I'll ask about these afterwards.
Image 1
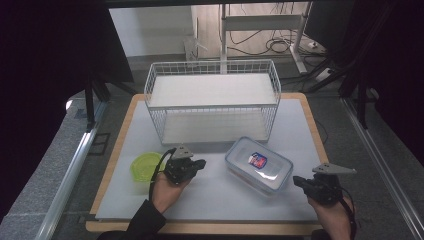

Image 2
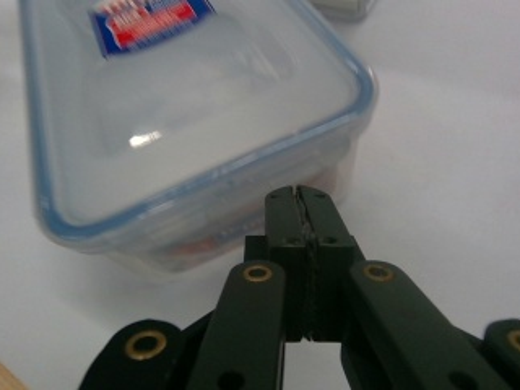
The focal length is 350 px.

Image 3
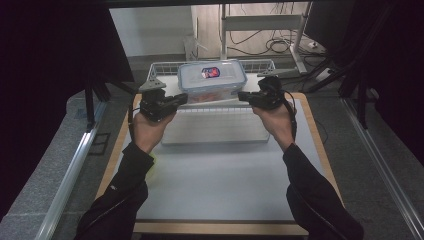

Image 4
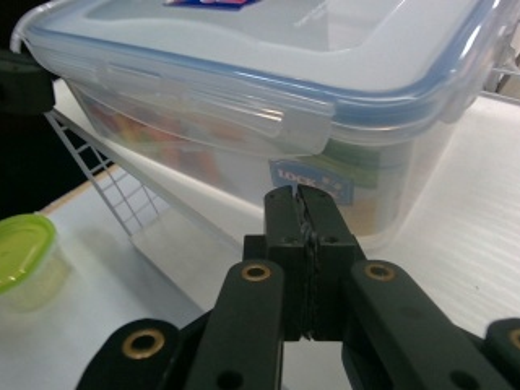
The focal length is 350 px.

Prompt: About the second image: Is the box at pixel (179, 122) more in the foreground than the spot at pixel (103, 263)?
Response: yes

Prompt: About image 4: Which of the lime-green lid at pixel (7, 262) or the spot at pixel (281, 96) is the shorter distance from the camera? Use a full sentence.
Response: Measured from the camera, the closer of the lime-green lid at pixel (7, 262) and the spot at pixel (281, 96) is the spot at pixel (281, 96).

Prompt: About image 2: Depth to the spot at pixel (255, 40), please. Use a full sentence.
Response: Seen from the camera, the spot at pixel (255, 40) lies at a depth of 139 mm.

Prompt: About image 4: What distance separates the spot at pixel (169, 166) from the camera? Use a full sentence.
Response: Looking through the camera, the spot at pixel (169, 166) is about 196 mm away.

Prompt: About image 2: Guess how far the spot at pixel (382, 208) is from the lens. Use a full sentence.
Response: Relative to the camera, the spot at pixel (382, 208) sits at a depth of 171 mm.

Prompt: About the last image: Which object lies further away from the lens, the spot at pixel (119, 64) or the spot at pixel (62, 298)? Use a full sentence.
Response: Measured from the camera, the farther of the spot at pixel (119, 64) and the spot at pixel (62, 298) is the spot at pixel (62, 298).

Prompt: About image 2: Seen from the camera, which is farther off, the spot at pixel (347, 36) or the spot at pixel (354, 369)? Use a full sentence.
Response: Checking the spot at pixel (347, 36) against the spot at pixel (354, 369), the farther from the camera turns out to be the spot at pixel (347, 36).

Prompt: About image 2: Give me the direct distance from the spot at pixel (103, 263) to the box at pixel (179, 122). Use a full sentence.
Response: Taking depth into account, the spot at pixel (103, 263) and the box at pixel (179, 122) are 99 mm apart.

